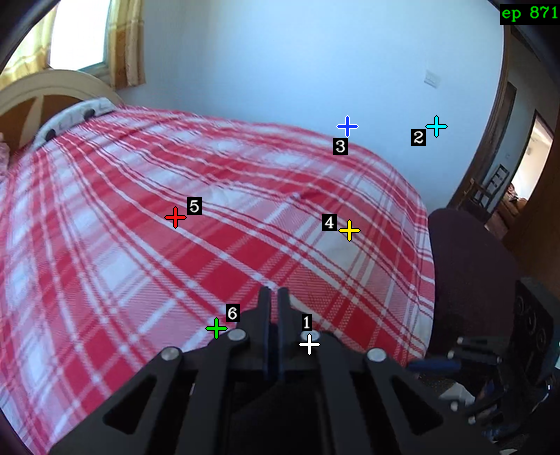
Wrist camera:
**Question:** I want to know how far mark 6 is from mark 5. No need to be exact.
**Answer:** It comes to 0.16 metres.

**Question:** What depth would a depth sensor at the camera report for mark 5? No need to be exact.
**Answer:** About 0.25 metres from the camera.

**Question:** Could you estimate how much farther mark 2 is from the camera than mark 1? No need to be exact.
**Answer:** Mark 2 sits 0.75 metres further back.

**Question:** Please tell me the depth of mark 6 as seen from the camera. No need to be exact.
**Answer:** The camera is 0.15 metres from mark 6.

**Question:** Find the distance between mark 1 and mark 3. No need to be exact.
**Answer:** Estimated: 1.34 metres.

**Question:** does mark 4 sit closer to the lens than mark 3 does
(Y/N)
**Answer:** Y

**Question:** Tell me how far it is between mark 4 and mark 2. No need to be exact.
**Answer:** Roughly 1.18 metres in a straight line.

